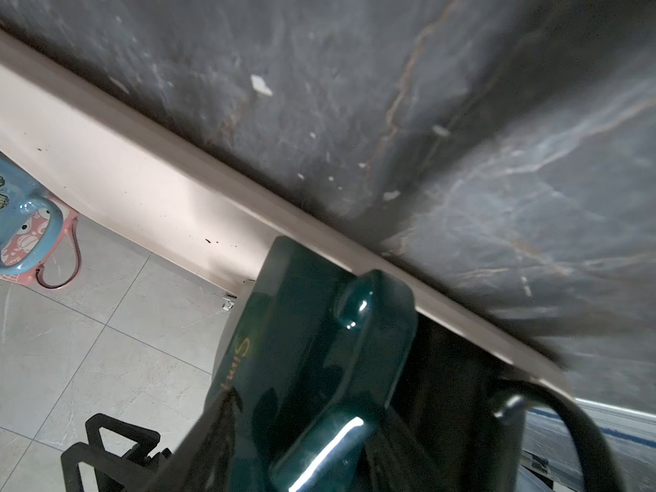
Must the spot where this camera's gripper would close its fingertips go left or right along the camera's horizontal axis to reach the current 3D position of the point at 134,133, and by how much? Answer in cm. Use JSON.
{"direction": "left", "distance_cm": 5.5}

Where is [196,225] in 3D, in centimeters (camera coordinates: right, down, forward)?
(-9.7, -1.4, 19.2)

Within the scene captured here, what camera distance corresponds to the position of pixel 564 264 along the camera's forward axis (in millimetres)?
87

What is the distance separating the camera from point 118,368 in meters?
0.63

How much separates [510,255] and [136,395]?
0.83m

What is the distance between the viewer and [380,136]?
7.0 centimetres

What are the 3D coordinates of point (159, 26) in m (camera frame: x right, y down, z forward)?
(-0.042, -0.051, 0.064)

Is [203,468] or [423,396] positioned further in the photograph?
[423,396]

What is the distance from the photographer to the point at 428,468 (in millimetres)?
63

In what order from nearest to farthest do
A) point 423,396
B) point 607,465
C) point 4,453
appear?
point 607,465
point 423,396
point 4,453

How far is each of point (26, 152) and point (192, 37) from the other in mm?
245

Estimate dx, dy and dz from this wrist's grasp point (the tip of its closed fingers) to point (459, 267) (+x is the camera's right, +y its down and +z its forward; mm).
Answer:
(60, -43, 16)

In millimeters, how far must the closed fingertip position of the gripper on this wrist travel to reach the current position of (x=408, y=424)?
77

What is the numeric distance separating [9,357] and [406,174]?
0.92 m

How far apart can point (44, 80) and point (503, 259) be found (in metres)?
0.16

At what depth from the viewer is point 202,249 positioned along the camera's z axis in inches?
10.02

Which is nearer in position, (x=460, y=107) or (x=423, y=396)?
(x=460, y=107)

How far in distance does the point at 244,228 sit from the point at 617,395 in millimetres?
214

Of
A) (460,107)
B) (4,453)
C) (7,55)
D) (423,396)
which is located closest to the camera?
(460,107)

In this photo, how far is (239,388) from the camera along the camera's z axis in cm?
9.8

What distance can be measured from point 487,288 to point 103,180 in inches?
9.69

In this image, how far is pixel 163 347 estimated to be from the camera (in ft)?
2.22

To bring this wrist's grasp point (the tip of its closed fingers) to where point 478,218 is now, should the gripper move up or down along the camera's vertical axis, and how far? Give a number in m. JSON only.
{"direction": "up", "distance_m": 0.058}

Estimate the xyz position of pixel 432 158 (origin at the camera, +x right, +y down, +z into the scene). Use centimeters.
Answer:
(2.5, -2.0, 7.1)

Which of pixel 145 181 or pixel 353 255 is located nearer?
pixel 353 255

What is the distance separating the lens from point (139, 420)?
0.62 meters

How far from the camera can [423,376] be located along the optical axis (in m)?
0.15
